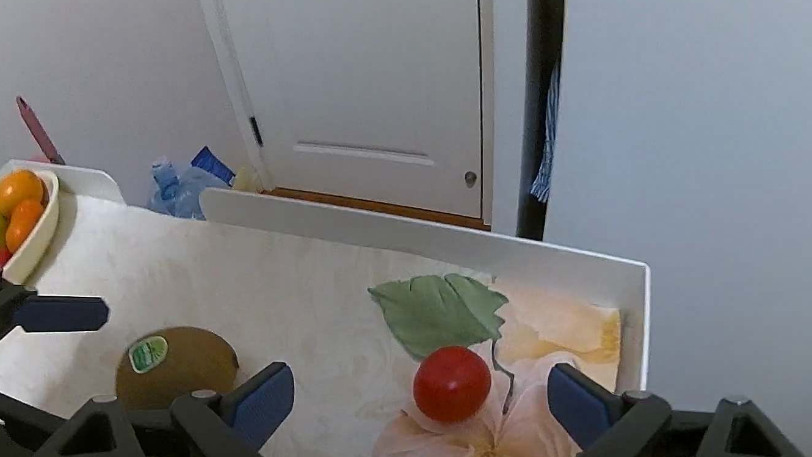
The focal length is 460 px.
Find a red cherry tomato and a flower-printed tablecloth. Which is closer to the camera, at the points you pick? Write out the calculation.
Red cherry tomato: at (452, 383), depth ≈ 18.1 cm
Flower-printed tablecloth: at (265, 282), depth ≈ 25.6 cm
Comparison: 18.1 < 25.6
Answer: red cherry tomato
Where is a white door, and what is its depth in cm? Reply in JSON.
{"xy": [351, 51], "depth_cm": 110.8}
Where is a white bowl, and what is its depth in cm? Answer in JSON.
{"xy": [39, 237], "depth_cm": 28.0}
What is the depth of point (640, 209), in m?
0.261
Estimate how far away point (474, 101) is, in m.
1.102
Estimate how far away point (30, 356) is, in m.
0.227
